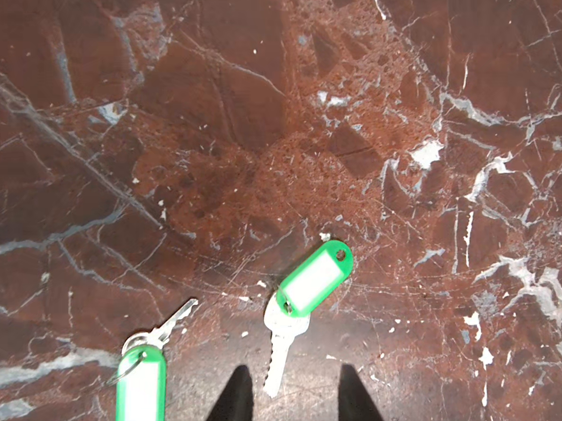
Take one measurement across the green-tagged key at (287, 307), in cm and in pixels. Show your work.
True span: about 2.5 cm
Opposite edges: (271, 298), (309, 321)
Apparent span = sqrt((309 - 271)^2 + (321 - 298)^2) = 44 px
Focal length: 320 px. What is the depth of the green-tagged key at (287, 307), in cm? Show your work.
Distance from the camera = focal length * true span / apparent span = 320 * 2.5 / 44 = 18.2 cm
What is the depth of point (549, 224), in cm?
21.0
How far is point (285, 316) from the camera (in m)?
0.172
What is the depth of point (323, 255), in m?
0.174
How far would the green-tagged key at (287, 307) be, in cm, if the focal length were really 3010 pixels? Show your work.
Distance from the camera = focal length * true span / apparent span = 3010 * 2.5 / 44 = 171.0 cm
